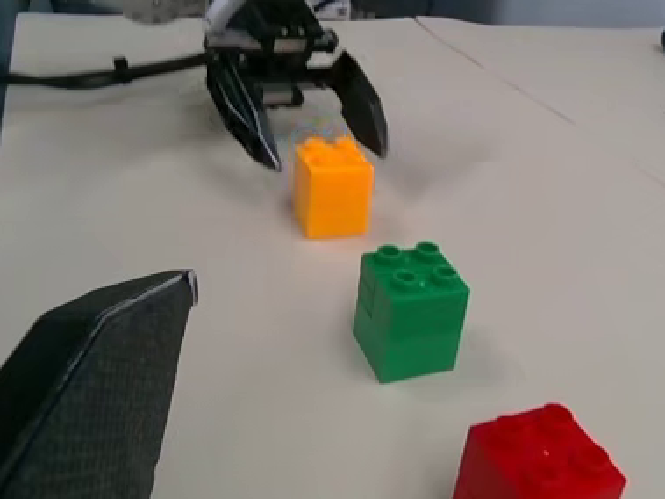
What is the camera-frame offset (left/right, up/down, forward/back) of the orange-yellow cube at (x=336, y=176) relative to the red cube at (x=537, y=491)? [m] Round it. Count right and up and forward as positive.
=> -0.06, 0.09, 0.15
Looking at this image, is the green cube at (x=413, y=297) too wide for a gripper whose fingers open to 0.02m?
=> yes
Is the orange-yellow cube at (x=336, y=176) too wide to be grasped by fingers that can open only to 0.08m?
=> no
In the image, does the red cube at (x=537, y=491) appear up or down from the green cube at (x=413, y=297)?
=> down
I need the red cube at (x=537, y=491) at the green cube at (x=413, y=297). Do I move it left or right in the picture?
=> left
